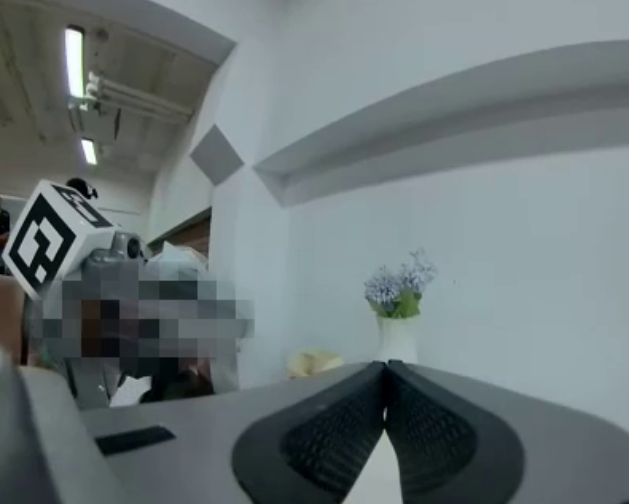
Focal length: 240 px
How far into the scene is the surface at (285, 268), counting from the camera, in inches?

44.0 in

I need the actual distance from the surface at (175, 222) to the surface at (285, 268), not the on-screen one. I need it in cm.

220.0 cm

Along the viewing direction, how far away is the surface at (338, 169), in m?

0.887 m

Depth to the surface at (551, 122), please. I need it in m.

0.331 m

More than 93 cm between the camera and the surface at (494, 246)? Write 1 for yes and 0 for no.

0

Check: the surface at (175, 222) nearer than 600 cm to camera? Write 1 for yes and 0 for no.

1

